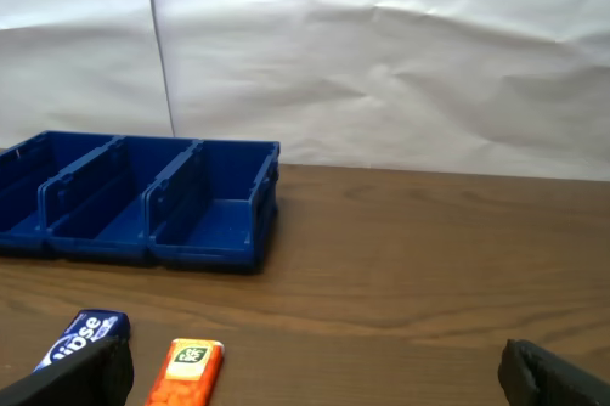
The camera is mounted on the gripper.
Suppose the blue pack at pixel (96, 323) is slid to the left in the camera's view while the gripper stays still. Relative to the gripper, is the blue pack moving toward it or away from it?
Answer: Away from it.
Would telling the robot to swing its gripper leftward in the camera frame send it away from it or toward it, with respect to the blue pack?
Answer: Toward it.
